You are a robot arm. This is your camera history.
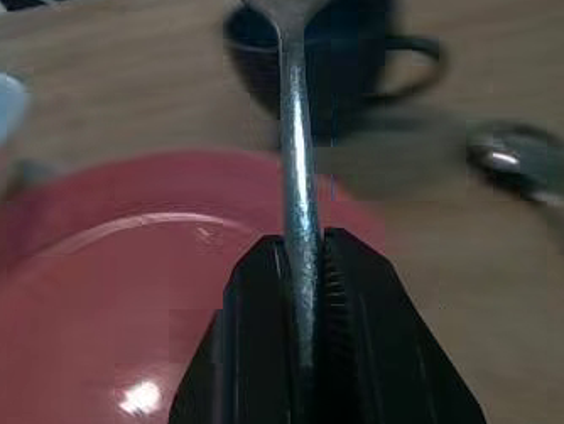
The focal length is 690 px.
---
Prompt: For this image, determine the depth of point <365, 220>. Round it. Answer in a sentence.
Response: It's 27cm away.

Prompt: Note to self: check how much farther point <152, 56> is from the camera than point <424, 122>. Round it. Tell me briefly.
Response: Around 15cm, I think.

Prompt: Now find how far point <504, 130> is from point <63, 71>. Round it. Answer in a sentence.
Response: I get 32cm.

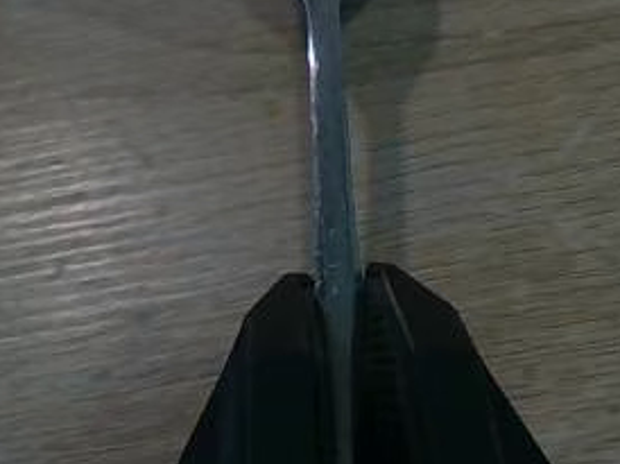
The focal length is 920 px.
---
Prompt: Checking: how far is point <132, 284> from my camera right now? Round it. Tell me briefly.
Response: Depth: 12cm.

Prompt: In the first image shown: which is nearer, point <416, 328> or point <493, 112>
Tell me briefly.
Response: Going with point <416, 328>.

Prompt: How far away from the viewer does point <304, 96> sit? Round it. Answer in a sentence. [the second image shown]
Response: I'd estimate 13cm.

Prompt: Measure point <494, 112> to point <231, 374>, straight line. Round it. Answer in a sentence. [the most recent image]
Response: I'd say 6cm.

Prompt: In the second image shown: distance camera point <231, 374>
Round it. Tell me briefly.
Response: Somewhere near 8cm.

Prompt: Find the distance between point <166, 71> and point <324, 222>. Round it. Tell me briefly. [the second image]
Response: ~4cm

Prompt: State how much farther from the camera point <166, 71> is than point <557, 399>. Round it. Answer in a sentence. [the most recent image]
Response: It's 2cm deeper.

